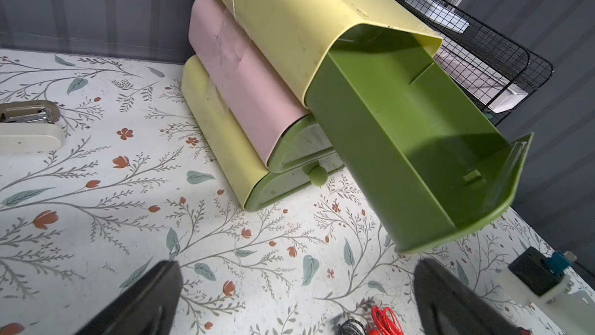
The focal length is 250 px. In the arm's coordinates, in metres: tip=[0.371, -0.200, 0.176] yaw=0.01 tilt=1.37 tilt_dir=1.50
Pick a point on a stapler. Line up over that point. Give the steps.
Stapler: at (10, 125)
Going straight down, the gripper lands: below the image
Offset right in the image ≈ -0.228 m
Offset up in the image ≈ 0.135 m
Image right, in the arm's axes = (cos(yaw), sin(yaw)) = (cos(0.01), sin(0.01)) = (1.000, 0.010)
Image up, in the arm's axes = (-sin(yaw), cos(yaw)) = (-0.010, 1.000)
Move = offset right × image right + offset up × image up = -0.228 × (1.000, 0.010) + 0.135 × (-0.010, 1.000) = (-0.229, 0.133) m
Goal = tip + move = (0.371, -0.200) + (-0.229, 0.133) = (0.142, -0.067) m
Distance to move = √((-0.229)² + 0.133²) = 0.265 m
Lined up already (within 0.02 m)? 0.265 ≥ 0.02, so no
